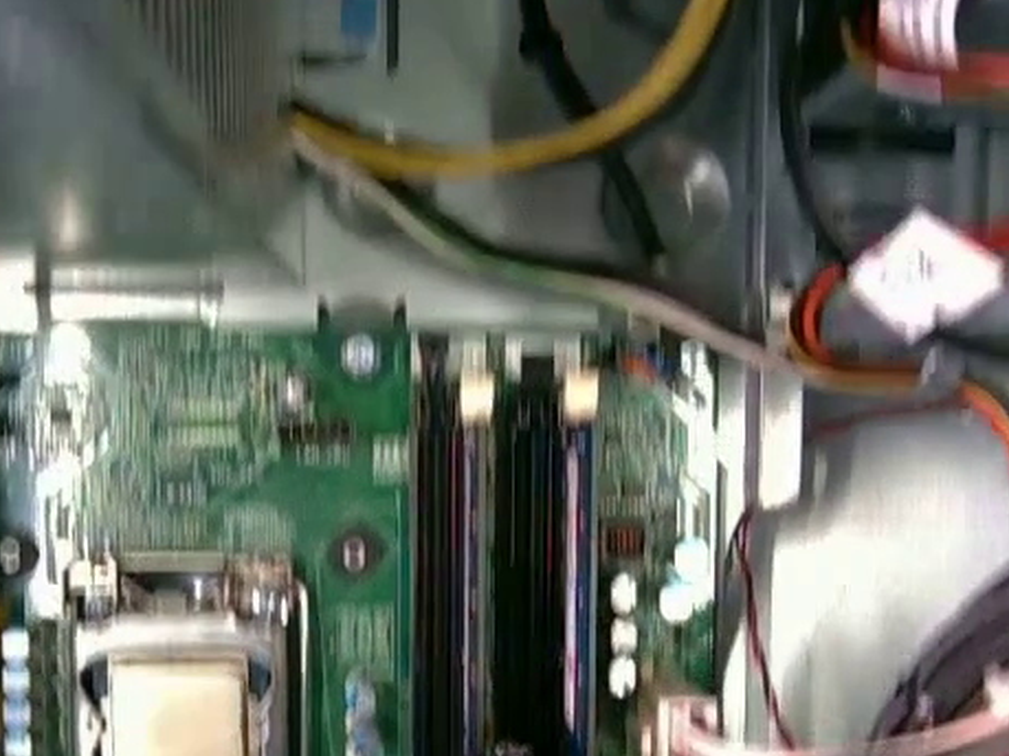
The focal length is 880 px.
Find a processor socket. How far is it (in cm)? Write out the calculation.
Pixel: (176, 752)
Edge pixels: (106, 735), (249, 735)
Apparent size = 249 - 106 = 143 px
Real size: about 3.1 cm
Depth = focal length * real size / apparent size = 880 * 3.1 / 143 = 19.1 cm
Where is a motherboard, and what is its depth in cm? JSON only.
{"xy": [69, 647], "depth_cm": 18.7}
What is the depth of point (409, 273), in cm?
19.9
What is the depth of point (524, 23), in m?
0.197
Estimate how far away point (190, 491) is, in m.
0.190
